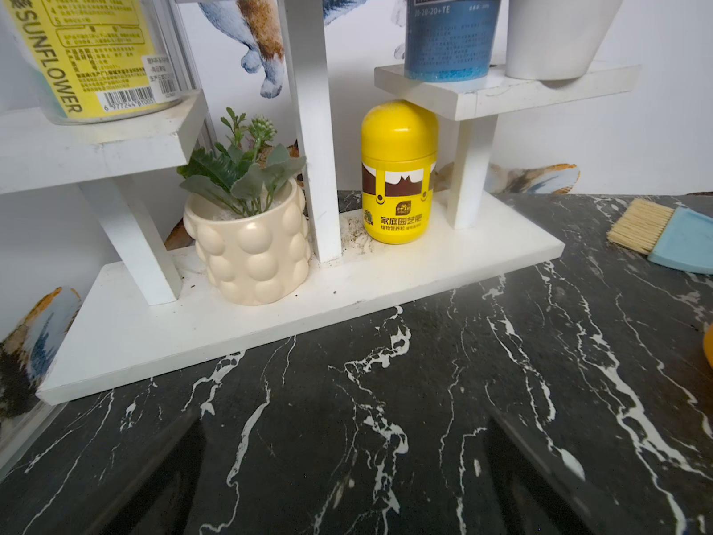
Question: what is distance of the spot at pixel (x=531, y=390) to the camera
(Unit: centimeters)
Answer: About 21.1 centimeters

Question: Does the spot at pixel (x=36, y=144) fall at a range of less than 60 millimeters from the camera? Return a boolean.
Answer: False

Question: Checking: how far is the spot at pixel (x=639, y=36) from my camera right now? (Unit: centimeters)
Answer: About 34.8 centimeters

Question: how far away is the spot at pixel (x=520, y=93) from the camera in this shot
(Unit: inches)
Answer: About 7.9 inches

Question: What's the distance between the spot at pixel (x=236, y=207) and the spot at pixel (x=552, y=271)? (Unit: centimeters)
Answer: About 30.2 centimeters

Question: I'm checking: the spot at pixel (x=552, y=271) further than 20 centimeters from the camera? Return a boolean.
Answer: True

